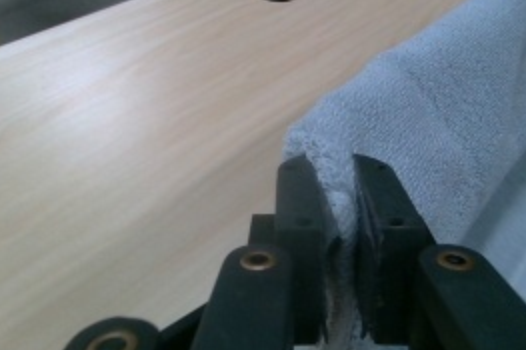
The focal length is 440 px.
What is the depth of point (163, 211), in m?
0.279
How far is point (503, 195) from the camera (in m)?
0.314
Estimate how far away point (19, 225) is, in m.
0.263
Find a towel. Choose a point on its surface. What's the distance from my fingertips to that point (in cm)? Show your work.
Where the fingertips would meet: pixel (327, 193), depth ≈ 11.4 cm
Towel: pixel (447, 105), depth ≈ 16.8 cm
Ahead = object depth − fingertip depth = 16.8 − 11.4 = 5.4 cm
Right of the fingertips ≈ 5.1 cm
Down from the fingertips ≈ -3.0 cm
Distance = √(ahead² + right² + down²) = √(5.4² + 5.1² + (-3.0)²) = 8.0 cm
